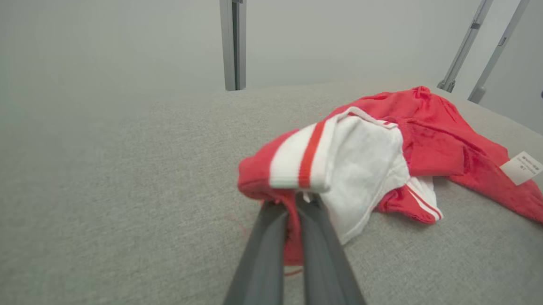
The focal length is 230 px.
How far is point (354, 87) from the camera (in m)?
0.47
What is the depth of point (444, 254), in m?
0.18
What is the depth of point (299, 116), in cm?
32.1
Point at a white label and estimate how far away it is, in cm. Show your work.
Location: (523, 167)
Edge pixels: (509, 177), (534, 159)
Size in pixels = √((534 - 509)² + (177 - 159)²) = 31 px
Real size ≈ 3.0 cm
Depth = focal length × real size / size in pixels = 230 × 3.0 / 31 = 22.3 cm
